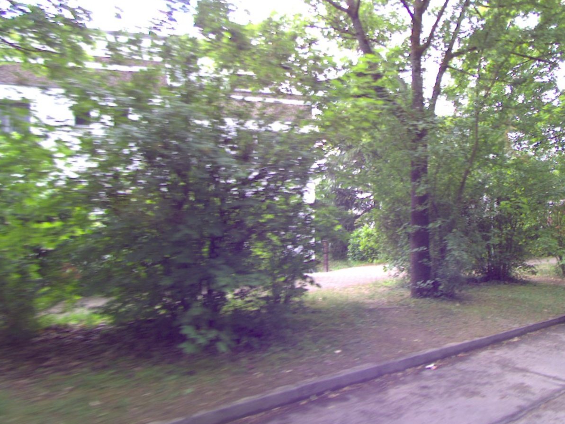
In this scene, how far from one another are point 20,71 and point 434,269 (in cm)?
662

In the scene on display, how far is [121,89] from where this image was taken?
4941 millimetres

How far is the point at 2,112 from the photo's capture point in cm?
545

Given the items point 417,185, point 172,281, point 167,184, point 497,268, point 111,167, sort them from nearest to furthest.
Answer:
point 172,281 < point 167,184 < point 111,167 < point 417,185 < point 497,268

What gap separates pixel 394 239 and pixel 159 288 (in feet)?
22.4

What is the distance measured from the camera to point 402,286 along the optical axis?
9.33m

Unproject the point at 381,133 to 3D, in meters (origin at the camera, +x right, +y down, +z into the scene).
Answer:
(1.77, -1.34, 8.22)

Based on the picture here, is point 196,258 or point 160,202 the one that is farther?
point 196,258

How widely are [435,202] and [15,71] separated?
6.47m

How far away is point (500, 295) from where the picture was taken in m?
7.95

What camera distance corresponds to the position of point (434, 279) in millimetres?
7671

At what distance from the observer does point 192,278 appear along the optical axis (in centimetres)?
478

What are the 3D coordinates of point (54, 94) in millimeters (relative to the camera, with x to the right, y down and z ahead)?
(-2166, -1085, 4687)

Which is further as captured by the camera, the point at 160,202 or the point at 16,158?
the point at 16,158

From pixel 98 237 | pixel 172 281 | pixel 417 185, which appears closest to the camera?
pixel 172 281

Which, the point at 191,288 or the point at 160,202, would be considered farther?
the point at 191,288

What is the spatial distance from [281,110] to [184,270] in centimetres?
190

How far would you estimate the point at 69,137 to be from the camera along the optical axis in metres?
4.48

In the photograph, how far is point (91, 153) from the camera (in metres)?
5.63

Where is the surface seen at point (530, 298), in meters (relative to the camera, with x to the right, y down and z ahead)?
(4.36, 1.46, 7.93)

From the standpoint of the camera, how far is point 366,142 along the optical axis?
9121 millimetres

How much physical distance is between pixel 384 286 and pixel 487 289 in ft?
6.72

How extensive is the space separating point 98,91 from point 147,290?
244 cm
